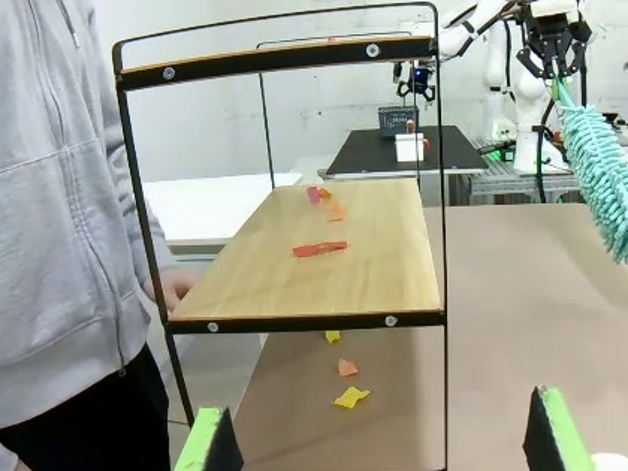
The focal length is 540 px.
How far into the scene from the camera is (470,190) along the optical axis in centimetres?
206.2

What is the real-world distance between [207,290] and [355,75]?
3.35 metres

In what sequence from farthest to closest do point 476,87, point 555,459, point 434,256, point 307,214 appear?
1. point 476,87
2. point 434,256
3. point 307,214
4. point 555,459

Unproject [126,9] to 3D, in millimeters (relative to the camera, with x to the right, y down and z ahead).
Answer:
(-879, -1050, 2280)

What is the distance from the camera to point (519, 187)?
202.0 cm

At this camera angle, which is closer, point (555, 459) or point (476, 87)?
point (555, 459)

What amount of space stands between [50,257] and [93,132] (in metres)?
0.15

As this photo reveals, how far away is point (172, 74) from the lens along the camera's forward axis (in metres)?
0.33

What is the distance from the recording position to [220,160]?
3.35 metres

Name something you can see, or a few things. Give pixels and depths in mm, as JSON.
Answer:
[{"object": "shelf", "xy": [310, 254], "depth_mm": 473}]

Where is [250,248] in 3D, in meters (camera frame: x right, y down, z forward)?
(-0.059, 0.012, 0.505)

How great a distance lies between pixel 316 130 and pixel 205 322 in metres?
3.42

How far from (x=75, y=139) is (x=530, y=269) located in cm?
64.9

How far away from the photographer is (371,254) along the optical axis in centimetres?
46.1

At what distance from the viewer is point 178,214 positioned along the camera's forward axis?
1.28 metres

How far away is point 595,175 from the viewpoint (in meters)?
0.68

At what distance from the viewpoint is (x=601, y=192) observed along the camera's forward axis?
0.67m

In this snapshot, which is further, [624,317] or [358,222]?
[624,317]
